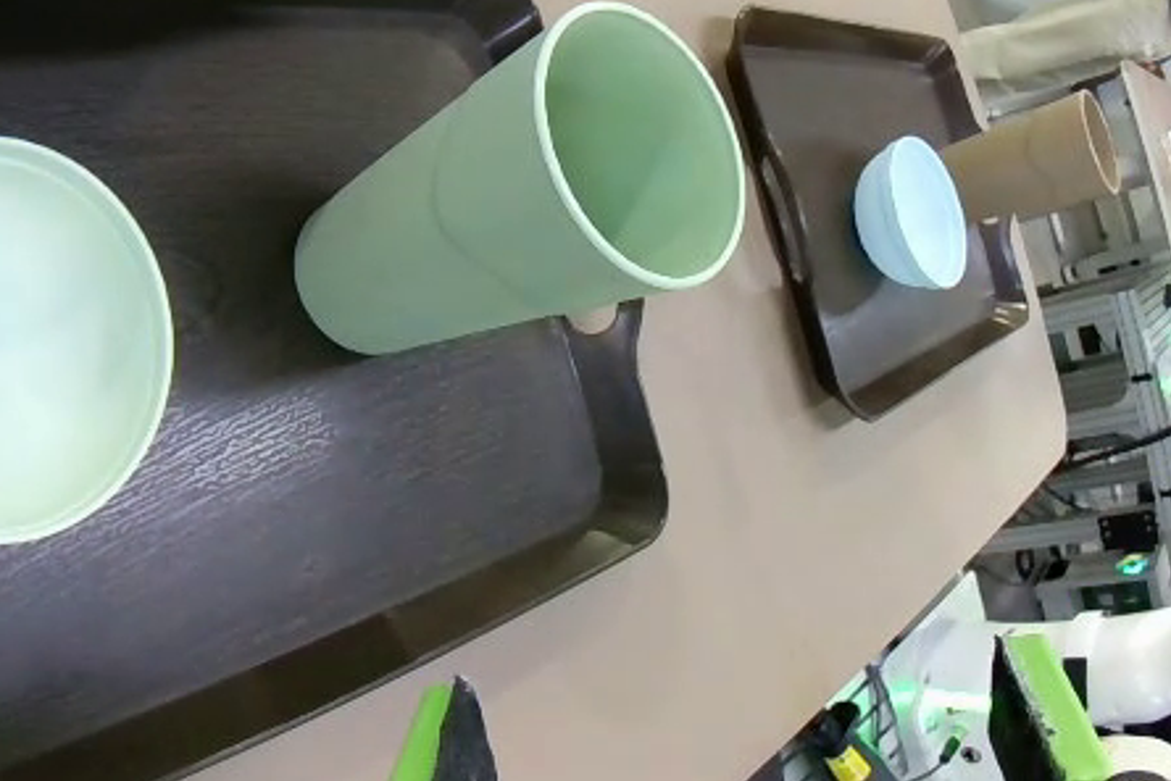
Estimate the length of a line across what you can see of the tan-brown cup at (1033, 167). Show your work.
Actual span ≈ 8.3 cm
Opposite edges: (1015, 113), (1048, 211)
Span in the image = √((1048 - 1015)² + (211 - 113)²) = 103 px
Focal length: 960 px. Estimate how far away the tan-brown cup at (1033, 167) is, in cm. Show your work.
Distance = focal length · actual span / span in the image = 960 · 8.3 / 103 = 77.4 cm
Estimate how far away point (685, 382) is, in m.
0.520
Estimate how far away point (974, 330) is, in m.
0.825
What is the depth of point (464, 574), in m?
0.380
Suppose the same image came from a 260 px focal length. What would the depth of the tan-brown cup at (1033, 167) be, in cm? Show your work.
Distance = focal length · actual span / span in the image = 260 · 8.3 / 103 = 21.0 cm
